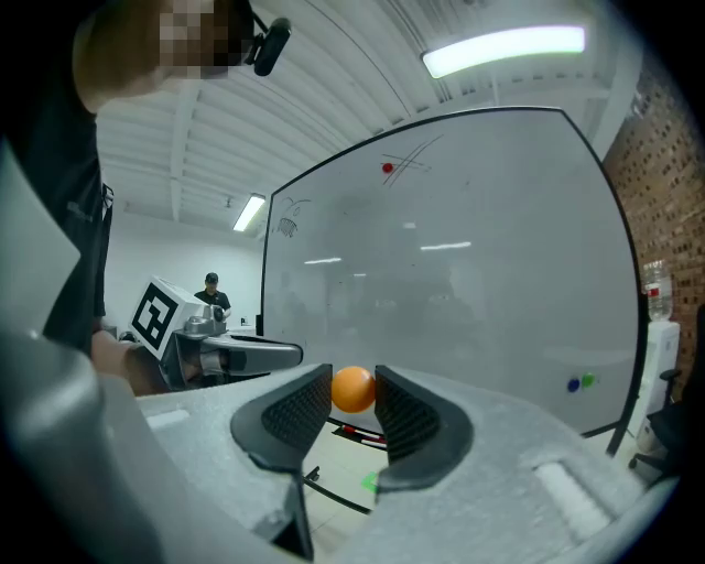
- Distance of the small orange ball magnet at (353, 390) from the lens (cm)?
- 9.9 cm
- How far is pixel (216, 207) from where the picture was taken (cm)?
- 230.1 cm
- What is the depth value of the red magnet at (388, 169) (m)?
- 0.414 m
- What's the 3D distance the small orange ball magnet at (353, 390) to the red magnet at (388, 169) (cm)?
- 51.4 cm
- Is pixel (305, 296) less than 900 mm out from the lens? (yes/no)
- Yes
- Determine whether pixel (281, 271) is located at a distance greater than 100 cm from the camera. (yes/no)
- No
